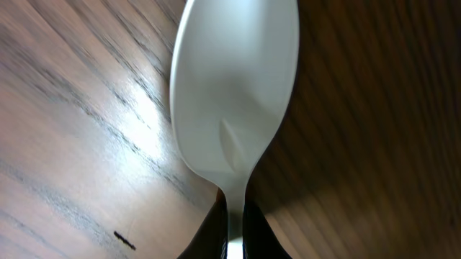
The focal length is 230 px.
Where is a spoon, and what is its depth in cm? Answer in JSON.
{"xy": [234, 63], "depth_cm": 6.2}
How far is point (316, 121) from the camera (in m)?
0.079
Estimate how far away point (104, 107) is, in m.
0.075
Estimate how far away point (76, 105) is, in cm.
7.5
